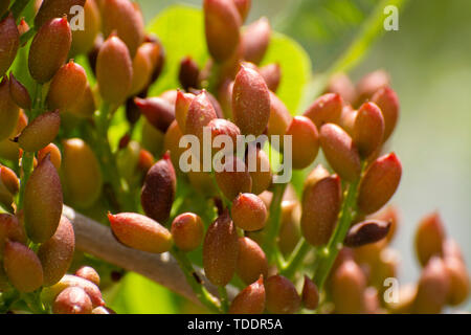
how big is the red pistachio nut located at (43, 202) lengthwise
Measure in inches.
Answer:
0.8
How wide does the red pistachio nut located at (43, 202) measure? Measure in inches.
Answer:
0.3
